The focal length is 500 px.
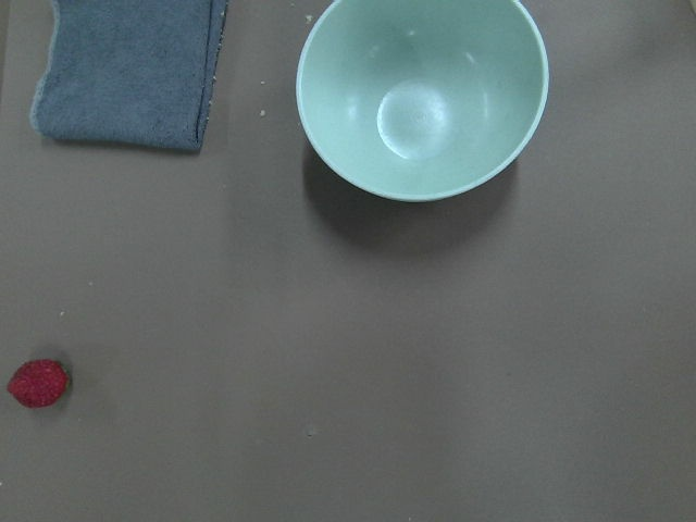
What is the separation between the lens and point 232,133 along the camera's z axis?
13.47 inches

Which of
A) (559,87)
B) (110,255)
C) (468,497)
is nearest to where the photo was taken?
(468,497)

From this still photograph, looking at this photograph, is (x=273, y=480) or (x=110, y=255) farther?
(x=110, y=255)

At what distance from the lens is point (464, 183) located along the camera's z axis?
0.868 feet

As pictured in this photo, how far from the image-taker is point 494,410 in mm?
298

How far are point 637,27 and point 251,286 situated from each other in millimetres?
293

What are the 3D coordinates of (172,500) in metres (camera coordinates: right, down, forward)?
(-0.112, 0.153, 0.319)

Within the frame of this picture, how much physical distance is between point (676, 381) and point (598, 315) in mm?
55

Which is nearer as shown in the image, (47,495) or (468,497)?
(468,497)

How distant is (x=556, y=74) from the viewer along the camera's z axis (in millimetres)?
316

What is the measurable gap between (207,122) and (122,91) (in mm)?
62

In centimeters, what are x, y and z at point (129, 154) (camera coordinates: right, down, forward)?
(-15.3, -7.3, 35.1)

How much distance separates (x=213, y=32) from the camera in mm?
346

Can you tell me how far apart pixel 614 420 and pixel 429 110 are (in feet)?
0.705

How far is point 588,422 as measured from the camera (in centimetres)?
29.1

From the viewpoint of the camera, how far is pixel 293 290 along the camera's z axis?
1.062 feet

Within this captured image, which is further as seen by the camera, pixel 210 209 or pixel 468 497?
pixel 210 209

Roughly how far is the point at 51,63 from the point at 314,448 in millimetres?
324

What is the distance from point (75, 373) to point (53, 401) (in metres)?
0.021

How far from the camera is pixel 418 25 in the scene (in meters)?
0.307

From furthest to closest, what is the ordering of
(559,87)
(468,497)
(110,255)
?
(110,255)
(559,87)
(468,497)

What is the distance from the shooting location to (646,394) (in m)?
0.288

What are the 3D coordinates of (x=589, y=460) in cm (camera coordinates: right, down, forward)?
(13.8, 11.6, 28.8)
